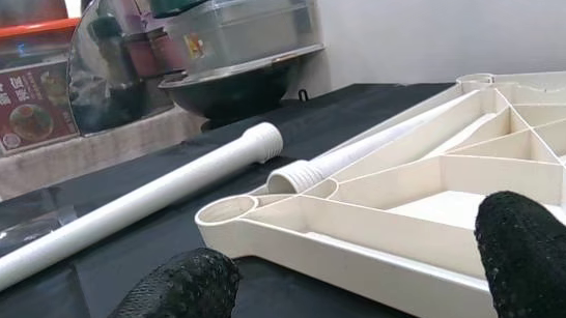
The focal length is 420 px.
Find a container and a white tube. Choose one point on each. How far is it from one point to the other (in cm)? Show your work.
Container: at (228, 31), depth ≈ 88.8 cm
White tube: at (260, 143), depth ≈ 55.7 cm
Offset in the image plane ≈ 32.5 cm
Depth offset = 88.8 - 55.7 = 33.1 cm
Straight-line distance = sqrt(offset in the image plane^2 + depth offset^2) = sqrt(32.5^2 + 33.1^2) = 46.4 cm
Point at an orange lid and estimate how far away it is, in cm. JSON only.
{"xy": [41, 27], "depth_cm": 101.6}
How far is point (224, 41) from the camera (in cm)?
89.0
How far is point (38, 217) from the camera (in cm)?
53.3
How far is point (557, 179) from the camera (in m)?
0.318
